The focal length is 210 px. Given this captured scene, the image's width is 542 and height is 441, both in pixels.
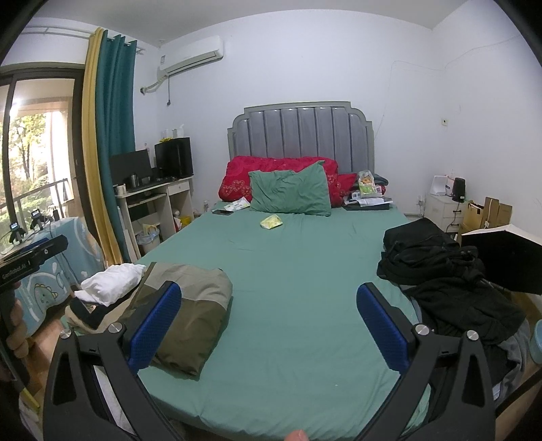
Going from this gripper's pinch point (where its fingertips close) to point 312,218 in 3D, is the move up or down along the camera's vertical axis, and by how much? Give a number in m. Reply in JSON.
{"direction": "up", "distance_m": 0.076}

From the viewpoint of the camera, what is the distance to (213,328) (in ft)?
1.479

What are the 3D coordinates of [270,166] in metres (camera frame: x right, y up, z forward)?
(0.004, 0.494, 1.706)

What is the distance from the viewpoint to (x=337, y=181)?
1.438 metres

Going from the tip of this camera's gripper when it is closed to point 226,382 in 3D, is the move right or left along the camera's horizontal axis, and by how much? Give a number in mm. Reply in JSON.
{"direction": "left", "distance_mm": 93}

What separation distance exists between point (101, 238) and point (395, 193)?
2.828 meters

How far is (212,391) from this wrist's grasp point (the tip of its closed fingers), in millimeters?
379

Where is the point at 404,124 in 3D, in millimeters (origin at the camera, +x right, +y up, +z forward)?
(1372, 1025, 1612)

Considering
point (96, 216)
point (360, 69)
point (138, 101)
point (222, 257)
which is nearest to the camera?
point (222, 257)

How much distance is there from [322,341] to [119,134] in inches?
90.29

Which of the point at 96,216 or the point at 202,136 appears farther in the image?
the point at 202,136

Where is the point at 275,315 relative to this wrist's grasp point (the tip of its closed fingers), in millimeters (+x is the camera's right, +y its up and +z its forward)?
(14, -213, 413)

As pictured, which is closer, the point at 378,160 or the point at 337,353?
the point at 337,353

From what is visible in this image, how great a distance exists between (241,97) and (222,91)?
0.242 meters

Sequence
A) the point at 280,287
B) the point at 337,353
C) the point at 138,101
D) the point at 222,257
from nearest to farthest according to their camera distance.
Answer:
the point at 337,353 < the point at 280,287 < the point at 222,257 < the point at 138,101

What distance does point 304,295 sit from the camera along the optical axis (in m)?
0.616

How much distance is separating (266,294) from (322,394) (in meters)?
0.372

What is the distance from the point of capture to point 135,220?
1.748 metres

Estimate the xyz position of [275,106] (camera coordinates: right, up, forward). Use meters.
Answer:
(0.054, 1.147, 1.777)

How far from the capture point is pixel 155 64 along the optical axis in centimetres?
172.1

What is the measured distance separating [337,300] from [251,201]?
1.116 metres

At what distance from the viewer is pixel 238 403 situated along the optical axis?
293 mm

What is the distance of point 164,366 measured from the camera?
36.1cm

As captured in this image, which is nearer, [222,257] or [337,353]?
[337,353]

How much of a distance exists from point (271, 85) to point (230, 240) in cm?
162.0

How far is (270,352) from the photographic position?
0.421m

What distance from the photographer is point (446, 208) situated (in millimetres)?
1486
